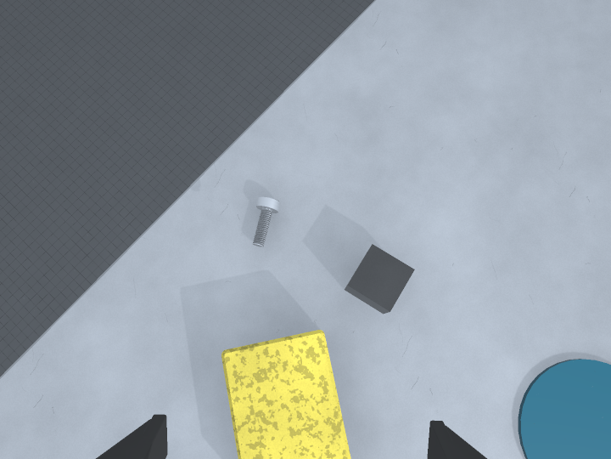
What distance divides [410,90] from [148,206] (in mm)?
883

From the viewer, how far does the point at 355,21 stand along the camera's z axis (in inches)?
13.96

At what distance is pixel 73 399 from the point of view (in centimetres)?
30.0

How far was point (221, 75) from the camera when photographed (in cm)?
117.3

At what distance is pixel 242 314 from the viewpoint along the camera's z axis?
0.309 meters

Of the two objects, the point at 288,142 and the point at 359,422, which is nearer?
the point at 359,422

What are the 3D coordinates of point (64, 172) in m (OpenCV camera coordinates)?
(-0.575, -0.134, 1.125)

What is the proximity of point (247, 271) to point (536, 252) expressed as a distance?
0.634ft

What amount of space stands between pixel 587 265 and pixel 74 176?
3.627ft

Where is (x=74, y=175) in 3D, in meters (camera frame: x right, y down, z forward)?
(-0.550, -0.128, 1.123)

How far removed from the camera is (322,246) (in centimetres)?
31.8

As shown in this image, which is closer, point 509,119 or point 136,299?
point 136,299

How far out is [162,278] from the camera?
1.034 feet

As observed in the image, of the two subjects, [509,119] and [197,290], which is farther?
[509,119]

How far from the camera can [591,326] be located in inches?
11.95

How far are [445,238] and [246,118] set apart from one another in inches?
35.65

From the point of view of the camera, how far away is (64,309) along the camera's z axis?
1.055 meters
